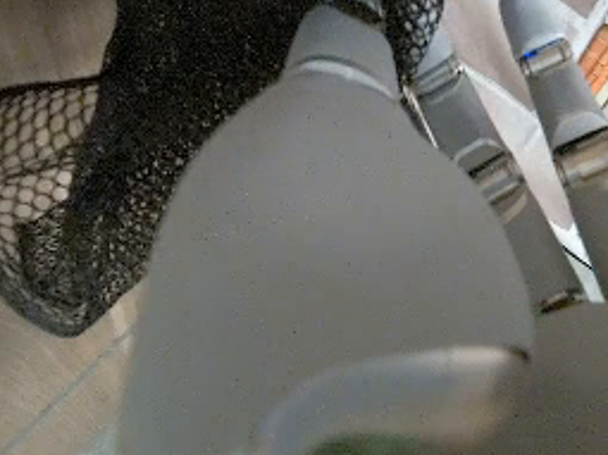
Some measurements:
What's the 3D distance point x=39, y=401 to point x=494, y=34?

646 mm

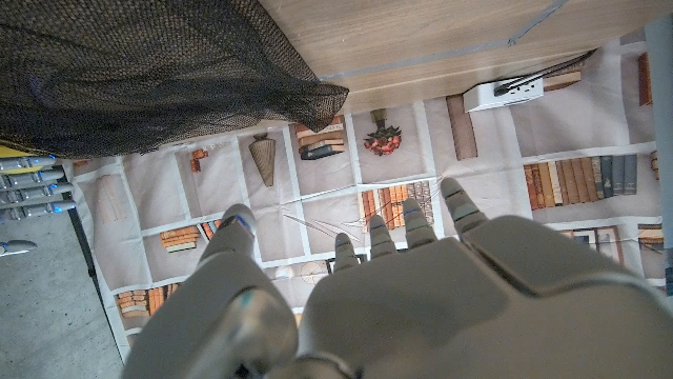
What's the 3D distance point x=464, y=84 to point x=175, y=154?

774 mm

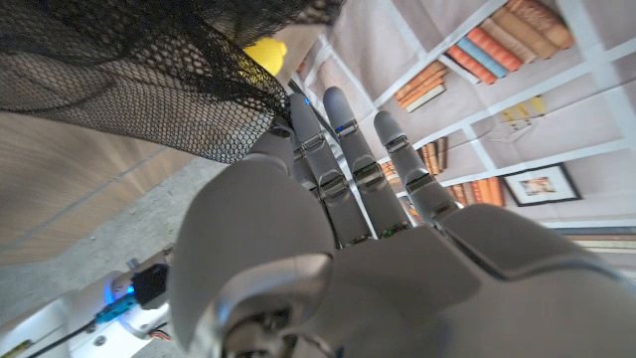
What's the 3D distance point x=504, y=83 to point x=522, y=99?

43 mm

